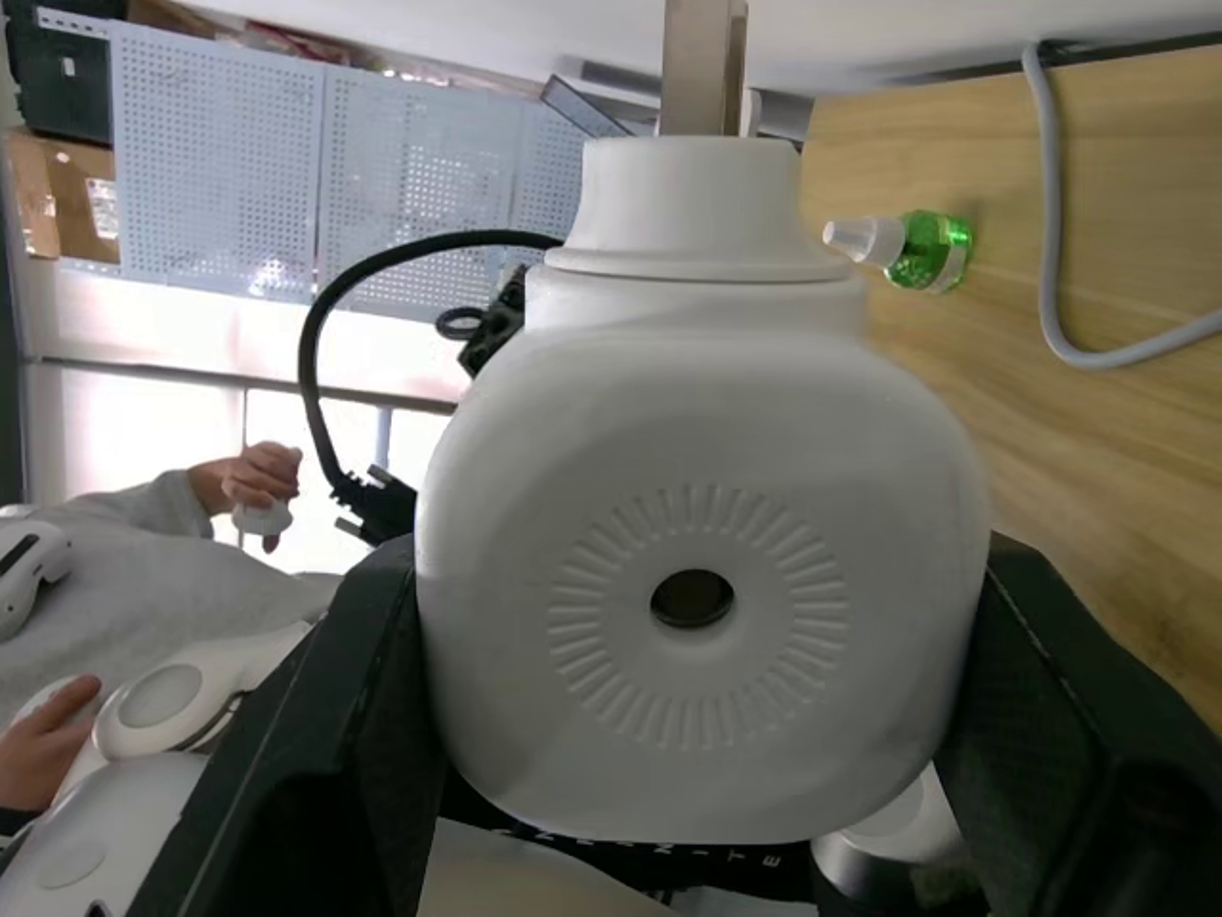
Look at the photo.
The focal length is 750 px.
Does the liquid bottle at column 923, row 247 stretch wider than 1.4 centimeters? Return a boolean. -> True
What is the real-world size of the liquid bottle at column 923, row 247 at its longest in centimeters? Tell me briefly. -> Best guess, 7.8 centimeters.
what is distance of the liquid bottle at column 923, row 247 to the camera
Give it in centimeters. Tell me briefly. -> Depth: 41.1 centimeters.
